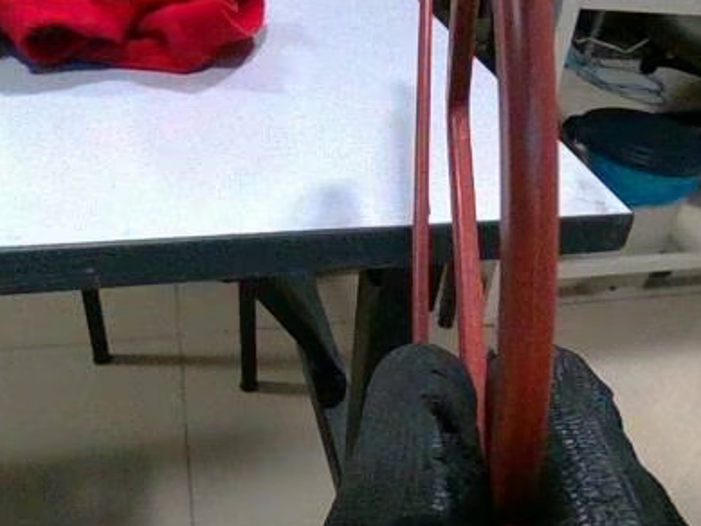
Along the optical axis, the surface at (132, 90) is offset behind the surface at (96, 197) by 6.3 cm.
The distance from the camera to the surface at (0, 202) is 23.9 cm.
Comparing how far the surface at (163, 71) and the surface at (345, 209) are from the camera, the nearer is the surface at (345, 209).
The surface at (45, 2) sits 30.6 cm from the camera.
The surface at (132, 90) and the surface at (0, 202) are 8.9 cm apart.
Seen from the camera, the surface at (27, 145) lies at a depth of 26.9 cm.
